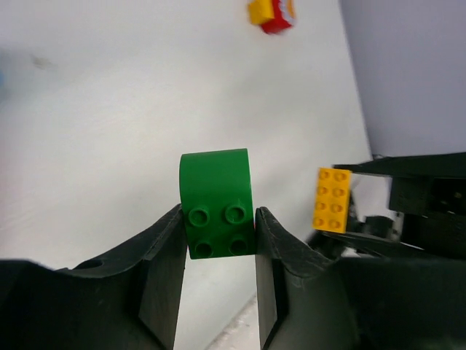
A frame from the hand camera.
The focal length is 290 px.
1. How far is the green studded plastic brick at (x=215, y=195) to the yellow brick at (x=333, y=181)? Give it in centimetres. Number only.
19.0
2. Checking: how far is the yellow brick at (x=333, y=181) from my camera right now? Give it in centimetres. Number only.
28.3
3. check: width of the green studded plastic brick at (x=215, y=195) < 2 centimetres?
Nope
